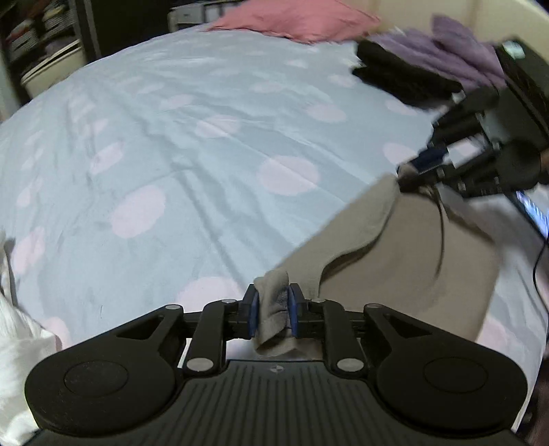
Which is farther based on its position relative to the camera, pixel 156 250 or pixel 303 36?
pixel 303 36

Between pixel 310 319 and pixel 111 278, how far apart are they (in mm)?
203

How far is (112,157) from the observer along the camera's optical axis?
0.317 metres

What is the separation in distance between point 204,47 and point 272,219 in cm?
79.8

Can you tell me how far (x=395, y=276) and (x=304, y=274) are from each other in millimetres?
73

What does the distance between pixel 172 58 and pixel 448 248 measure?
852mm

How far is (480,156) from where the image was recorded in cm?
15.8

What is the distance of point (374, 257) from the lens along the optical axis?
0.187 meters

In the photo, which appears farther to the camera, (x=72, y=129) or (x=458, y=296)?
(x=72, y=129)

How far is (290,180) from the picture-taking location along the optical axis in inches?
11.34

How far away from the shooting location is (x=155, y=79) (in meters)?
0.516

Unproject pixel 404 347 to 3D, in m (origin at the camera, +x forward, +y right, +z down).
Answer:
(0.062, 0.037, 0.034)

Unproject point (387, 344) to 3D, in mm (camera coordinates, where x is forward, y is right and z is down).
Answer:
(66, 33, 34)

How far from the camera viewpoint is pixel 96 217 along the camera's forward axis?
0.248m

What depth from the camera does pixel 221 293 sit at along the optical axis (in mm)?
205

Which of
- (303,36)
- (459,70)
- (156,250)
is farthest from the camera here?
(303,36)

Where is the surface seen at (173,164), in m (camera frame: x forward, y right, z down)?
(0.303, -0.133, -0.083)

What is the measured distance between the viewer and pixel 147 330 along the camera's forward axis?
0.243 ft

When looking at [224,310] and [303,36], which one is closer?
[224,310]

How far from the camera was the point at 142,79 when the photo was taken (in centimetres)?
52.2

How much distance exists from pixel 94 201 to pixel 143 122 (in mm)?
187

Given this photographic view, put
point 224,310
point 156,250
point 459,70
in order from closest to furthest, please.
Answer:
point 224,310, point 156,250, point 459,70

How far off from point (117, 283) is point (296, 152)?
0.257 metres
